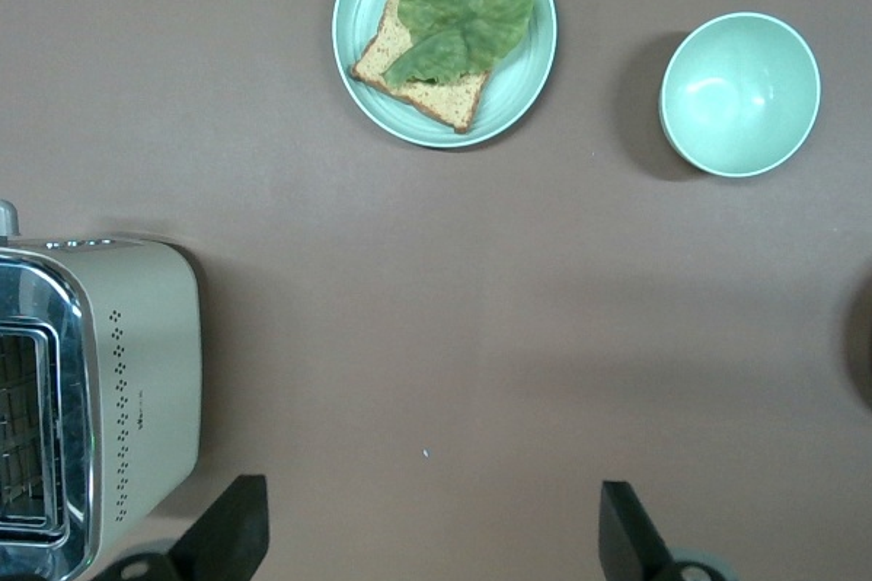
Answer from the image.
- Check whether the blue plate at pixel (x=516, y=83) sits less than 30 inches away from the jaw tips.
- yes
